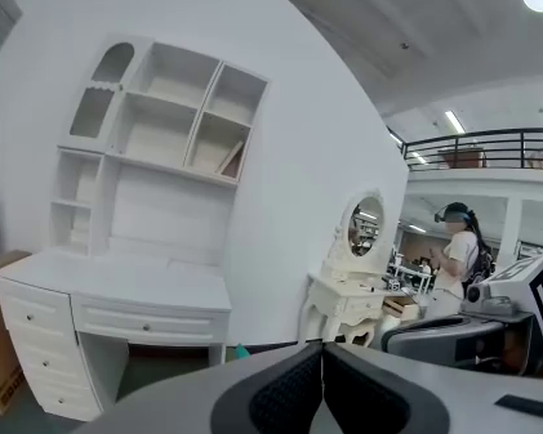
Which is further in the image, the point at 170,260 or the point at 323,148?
the point at 323,148

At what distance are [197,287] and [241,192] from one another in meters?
0.668

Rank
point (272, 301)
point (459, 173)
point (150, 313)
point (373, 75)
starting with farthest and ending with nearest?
point (373, 75)
point (459, 173)
point (272, 301)
point (150, 313)

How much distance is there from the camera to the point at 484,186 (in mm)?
2159

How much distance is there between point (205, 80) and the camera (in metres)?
1.179

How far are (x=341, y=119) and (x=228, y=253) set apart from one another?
1394mm

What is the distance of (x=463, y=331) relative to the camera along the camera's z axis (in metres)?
0.085

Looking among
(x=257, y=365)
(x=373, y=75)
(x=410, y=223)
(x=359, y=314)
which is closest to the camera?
(x=257, y=365)

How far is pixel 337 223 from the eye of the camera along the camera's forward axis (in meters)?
1.606

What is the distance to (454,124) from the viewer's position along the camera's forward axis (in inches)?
122.74

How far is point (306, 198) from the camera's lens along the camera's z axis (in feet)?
4.847

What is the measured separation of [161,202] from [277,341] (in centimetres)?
137.9

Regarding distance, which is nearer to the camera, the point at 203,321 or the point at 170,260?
the point at 203,321

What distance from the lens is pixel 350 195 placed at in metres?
1.628

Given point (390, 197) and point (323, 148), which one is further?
point (390, 197)

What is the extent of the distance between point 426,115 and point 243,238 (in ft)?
16.980

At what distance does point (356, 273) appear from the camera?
4.911 feet

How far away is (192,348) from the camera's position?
4.190ft

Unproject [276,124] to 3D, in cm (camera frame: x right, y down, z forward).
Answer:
(1.7, -65.4, 135.2)

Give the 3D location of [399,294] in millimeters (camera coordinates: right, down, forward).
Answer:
(1008, 613, 1253)

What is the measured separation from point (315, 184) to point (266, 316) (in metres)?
1.107

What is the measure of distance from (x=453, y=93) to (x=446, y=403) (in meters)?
5.338

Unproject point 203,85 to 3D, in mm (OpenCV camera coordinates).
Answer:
(-466, -842, 1182)
